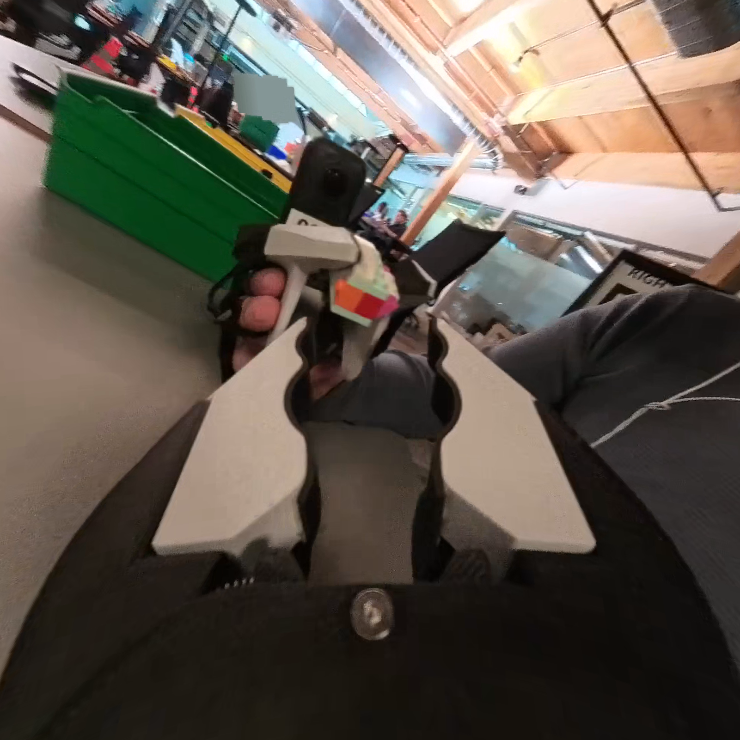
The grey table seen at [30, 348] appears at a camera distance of 202 mm.
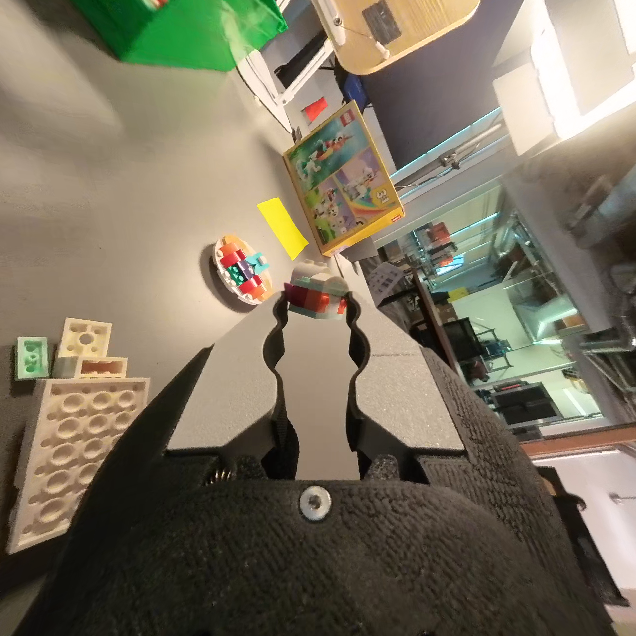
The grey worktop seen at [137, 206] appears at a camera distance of 172 mm.
